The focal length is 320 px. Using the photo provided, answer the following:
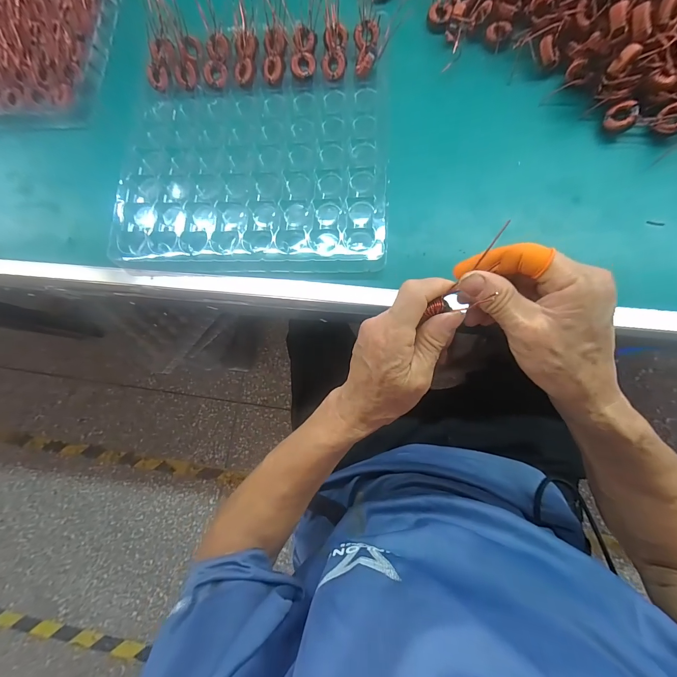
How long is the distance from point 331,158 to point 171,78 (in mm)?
218

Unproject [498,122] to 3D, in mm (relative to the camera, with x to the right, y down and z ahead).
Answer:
(165, -223, 330)

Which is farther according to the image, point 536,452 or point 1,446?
point 1,446

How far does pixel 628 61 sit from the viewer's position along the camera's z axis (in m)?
0.277

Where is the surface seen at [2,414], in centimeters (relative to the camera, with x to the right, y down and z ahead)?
(-113.7, 25.6, 108.1)

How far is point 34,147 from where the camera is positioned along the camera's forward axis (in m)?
0.386

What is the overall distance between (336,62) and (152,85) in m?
0.216

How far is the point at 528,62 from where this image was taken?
33.4 centimetres

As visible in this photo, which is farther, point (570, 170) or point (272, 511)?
point (570, 170)

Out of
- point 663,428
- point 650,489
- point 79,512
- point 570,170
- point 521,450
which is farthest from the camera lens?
point 79,512

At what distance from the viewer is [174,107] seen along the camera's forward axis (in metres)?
0.371

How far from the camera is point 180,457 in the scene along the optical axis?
1.023m

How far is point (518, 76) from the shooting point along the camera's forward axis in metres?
0.336

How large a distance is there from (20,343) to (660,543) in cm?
163.9

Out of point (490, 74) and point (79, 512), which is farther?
point (79, 512)

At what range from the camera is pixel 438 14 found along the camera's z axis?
0.349 m

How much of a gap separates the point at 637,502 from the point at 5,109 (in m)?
0.779

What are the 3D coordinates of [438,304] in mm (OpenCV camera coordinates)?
(70, -24, 225)

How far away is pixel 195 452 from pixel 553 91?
3.785ft

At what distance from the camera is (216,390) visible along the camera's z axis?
1058 mm

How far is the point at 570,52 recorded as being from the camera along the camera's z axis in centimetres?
31.5

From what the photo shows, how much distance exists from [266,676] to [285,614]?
0.130ft

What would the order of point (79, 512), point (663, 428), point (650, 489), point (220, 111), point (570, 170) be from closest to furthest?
point (650, 489) → point (570, 170) → point (220, 111) → point (663, 428) → point (79, 512)
